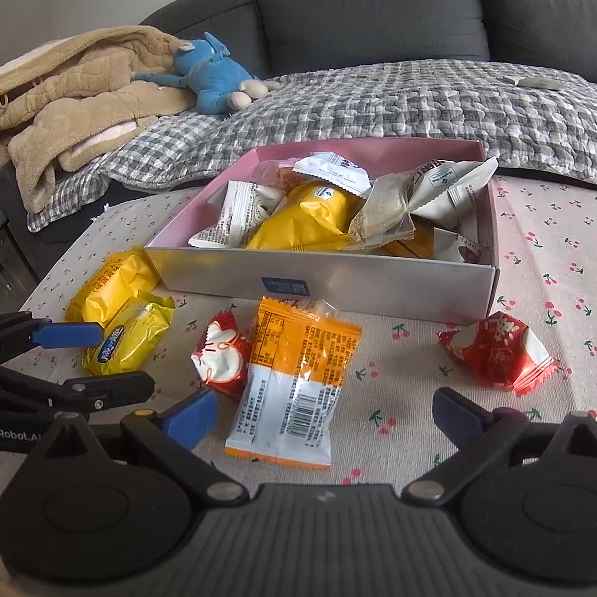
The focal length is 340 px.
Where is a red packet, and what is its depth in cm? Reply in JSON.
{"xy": [499, 347], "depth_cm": 14.3}
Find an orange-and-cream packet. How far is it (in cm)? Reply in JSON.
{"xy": [300, 357], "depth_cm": 15.4}
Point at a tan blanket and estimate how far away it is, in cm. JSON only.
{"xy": [68, 117], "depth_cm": 50.6}
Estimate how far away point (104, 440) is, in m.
0.07
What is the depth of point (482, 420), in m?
0.09
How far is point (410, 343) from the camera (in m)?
0.19
